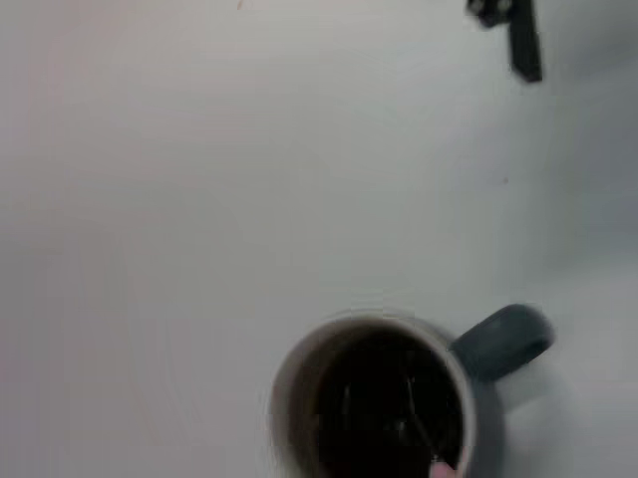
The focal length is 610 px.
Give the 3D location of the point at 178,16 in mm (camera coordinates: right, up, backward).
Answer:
(-94, 159, -431)

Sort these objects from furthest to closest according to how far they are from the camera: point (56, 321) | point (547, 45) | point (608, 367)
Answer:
point (56, 321) → point (547, 45) → point (608, 367)

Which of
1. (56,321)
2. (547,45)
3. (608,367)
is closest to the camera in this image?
(608,367)

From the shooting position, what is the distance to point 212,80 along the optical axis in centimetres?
40.5

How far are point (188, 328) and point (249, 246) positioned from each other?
6.0cm

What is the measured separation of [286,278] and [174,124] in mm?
138

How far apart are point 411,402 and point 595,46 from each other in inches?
8.27

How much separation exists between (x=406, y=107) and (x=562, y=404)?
0.587ft

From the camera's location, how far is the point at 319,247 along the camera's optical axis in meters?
0.343

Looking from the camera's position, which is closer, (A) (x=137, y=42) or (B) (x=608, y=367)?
(B) (x=608, y=367)

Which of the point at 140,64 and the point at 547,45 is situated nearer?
the point at 547,45

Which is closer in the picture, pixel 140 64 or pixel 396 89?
pixel 396 89

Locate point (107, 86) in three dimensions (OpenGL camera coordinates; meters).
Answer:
(-0.145, 0.111, -0.434)

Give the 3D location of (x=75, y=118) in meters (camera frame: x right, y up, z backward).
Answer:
(-0.168, 0.088, -0.436)

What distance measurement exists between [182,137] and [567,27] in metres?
0.238

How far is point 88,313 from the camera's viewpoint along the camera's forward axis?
0.383m

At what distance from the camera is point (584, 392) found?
0.278 meters

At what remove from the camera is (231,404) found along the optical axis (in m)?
0.334

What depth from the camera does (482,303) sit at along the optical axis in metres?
0.305

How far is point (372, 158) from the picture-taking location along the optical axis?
349 mm

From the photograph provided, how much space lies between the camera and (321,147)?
1.188ft

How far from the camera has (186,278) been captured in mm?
367

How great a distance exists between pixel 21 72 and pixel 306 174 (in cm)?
26.0
